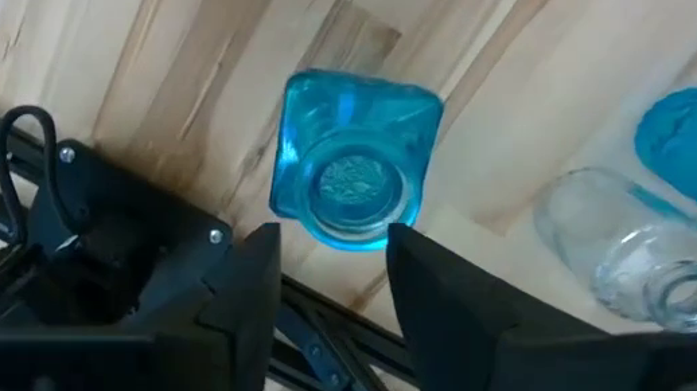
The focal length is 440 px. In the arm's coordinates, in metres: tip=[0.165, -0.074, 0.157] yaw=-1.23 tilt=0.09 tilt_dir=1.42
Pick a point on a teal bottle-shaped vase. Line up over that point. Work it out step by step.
Teal bottle-shaped vase: pixel (358, 124)
Spot straight below the gripper: (339, 183)
Error right in the picture: about 0.006 m
Error up in the picture: about 0.017 m
Picture right, in the arm's axes = (cos(yaw), sin(yaw)) = (cos(-1.23), sin(-1.23)) = (0.334, -0.942)
Picture up, in the arm's axes = (-sin(yaw), cos(yaw)) = (0.942, 0.334)
Move = error right * picture right + error up * picture up = 0.006 * (0.334, -0.942) + 0.017 * (0.942, 0.334) = (0.018, 0.000) m
New position = tip + move = (0.165, -0.074) + (0.018, 0.000) = (0.183, -0.074) m
Length of the move = sqrt(0.018^2 + 0.000^2) = 0.018 m
Lined up to begin with (within 0.02 m)? 0.018 < 0.02, so yes
